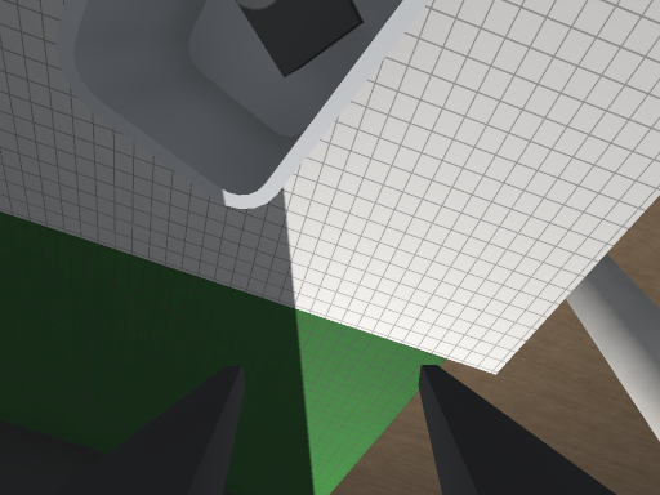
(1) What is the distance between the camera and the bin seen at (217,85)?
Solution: 194 mm
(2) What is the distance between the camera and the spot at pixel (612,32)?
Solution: 164 mm
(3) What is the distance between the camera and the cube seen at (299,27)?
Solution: 144 mm
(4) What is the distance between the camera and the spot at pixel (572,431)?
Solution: 1656 mm
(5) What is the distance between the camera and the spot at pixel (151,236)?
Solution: 257 mm
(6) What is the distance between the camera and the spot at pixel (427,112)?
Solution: 192 mm
